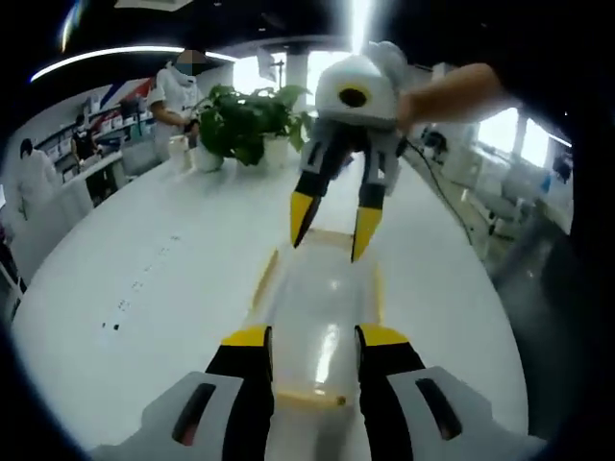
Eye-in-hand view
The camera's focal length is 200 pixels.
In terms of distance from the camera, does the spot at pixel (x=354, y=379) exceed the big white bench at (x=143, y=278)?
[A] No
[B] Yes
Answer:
A
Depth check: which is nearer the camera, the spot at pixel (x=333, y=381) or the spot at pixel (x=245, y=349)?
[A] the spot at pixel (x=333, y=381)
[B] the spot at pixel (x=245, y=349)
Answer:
B
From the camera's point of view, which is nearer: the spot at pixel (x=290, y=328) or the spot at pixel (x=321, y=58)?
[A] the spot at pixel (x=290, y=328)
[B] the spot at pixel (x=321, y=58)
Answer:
A
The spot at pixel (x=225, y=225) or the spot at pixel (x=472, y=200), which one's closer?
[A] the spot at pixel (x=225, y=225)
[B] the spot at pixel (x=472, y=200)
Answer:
A
